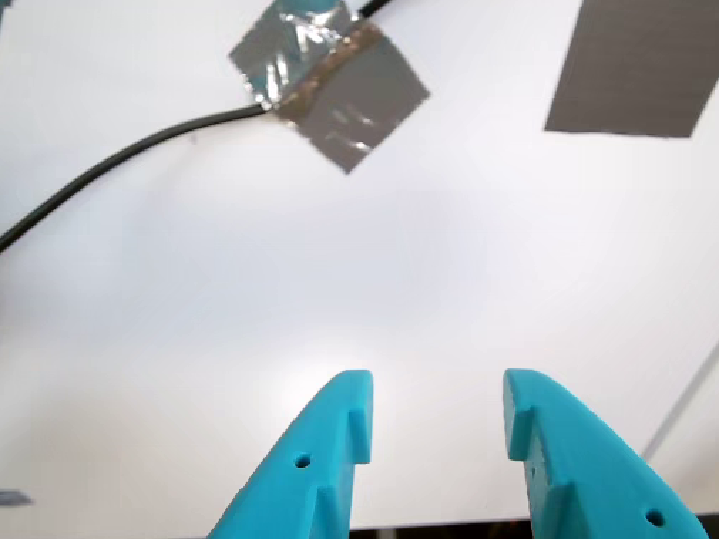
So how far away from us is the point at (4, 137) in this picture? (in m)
around 0.148 meters

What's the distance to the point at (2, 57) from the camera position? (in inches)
around 5.4 inches

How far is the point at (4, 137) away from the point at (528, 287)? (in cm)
around 16.3 centimeters

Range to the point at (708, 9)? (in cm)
around 13.6 centimeters

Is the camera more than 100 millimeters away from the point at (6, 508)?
yep

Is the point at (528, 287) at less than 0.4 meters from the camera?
yep

